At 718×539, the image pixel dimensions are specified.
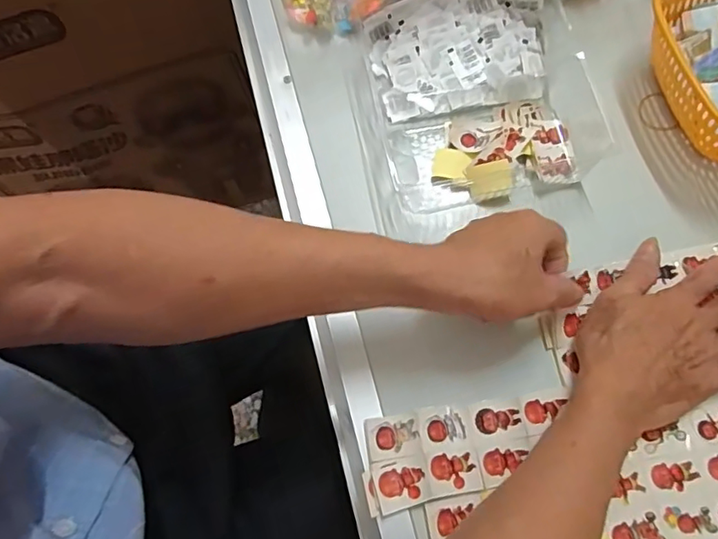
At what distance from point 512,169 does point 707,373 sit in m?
0.219

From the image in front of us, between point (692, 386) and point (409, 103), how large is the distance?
333mm

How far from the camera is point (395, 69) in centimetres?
51.5

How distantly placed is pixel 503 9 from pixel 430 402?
0.369m

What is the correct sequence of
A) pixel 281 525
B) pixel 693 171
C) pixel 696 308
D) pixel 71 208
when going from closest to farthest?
pixel 71 208 < pixel 696 308 < pixel 693 171 < pixel 281 525

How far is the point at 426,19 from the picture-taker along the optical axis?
50.2cm

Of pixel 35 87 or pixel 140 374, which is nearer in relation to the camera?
pixel 140 374

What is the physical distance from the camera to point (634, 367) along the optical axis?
0.366 m

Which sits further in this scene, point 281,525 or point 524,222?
point 281,525

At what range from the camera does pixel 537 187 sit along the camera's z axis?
0.476 meters

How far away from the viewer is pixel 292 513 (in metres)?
0.523

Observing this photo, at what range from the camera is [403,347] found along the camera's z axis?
0.449 m

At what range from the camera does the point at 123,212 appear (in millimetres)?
297

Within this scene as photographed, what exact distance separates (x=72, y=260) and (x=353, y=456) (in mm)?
275

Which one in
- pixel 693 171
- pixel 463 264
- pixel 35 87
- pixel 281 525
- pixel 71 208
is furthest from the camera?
pixel 35 87

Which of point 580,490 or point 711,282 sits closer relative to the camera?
point 580,490

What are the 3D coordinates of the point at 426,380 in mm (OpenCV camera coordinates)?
(55, 88, 431)

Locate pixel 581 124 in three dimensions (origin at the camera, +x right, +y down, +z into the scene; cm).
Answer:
(20.5, -13.3, 47.2)

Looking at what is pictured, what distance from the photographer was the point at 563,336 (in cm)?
42.3

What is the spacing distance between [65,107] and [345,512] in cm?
69.3

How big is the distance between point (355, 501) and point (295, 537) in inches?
3.92

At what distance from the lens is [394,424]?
0.411 m

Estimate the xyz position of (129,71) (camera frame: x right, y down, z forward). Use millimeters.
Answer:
(-330, -289, 793)
